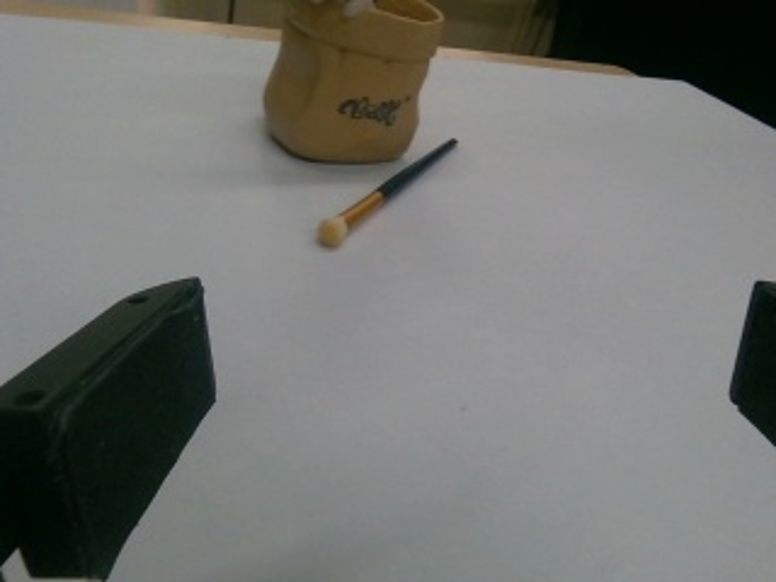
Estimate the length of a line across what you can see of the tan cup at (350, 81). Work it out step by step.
Actual span ≈ 7.8 cm
Edge pixels: (267, 81), (423, 81)
Apparent span = 423 - 267 = 156 px
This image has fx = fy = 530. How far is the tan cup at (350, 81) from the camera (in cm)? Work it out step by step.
Distance from the camera = focal length × actual span / apparent span = 530 × 7.8 / 156 = 26.5 cm
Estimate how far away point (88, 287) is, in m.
0.172
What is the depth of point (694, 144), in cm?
48.8
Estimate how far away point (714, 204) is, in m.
0.386
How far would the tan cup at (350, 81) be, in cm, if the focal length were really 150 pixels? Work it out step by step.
Distance from the camera = focal length × actual span / apparent span = 150 × 7.8 / 156 = 7.5 cm
